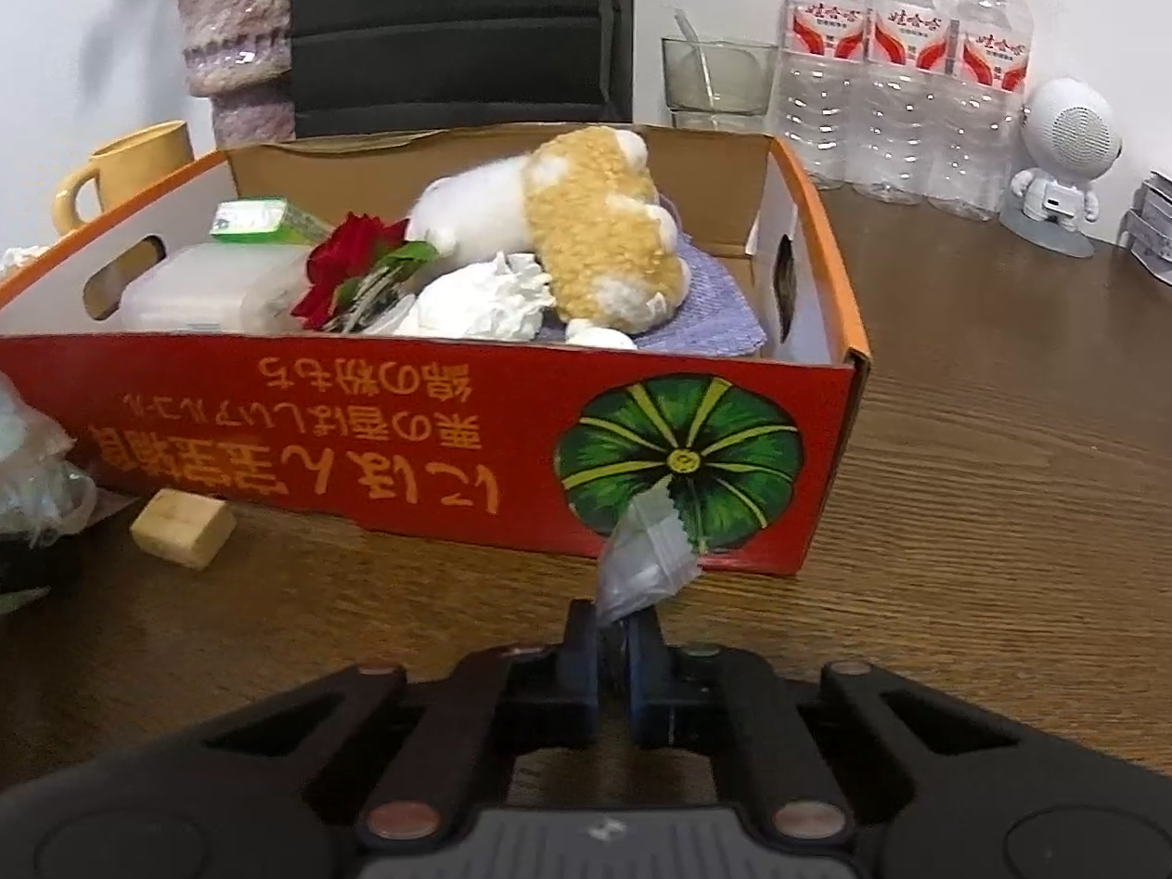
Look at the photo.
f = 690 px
### Tell me if the plush toy located at column 605, row 239 is wider than 4in. Return a boolean.
false

### Depth to the white figurine located at column 1069, row 130, please. Use inches.
~14.6in

### Which of these is closer to the viewer: the small wooden block or the plush toy located at column 605, row 239?
the small wooden block

